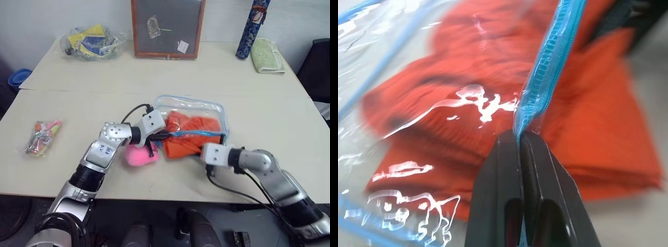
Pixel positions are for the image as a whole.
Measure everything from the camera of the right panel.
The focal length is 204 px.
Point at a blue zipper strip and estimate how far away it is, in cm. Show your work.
Position in the image: (547, 71)
Edge pixels: (534, 64), (560, 74)
Span in pixels = sqrt((560 - 534)^2 + (74 - 64)^2) = 28 px
True span: about 1.3 cm
Depth = focal length * true span / span in pixels = 204 * 1.3 / 28 = 9.5 cm
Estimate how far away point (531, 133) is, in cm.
8.2
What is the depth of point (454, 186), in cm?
9.7
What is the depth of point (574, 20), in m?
0.095
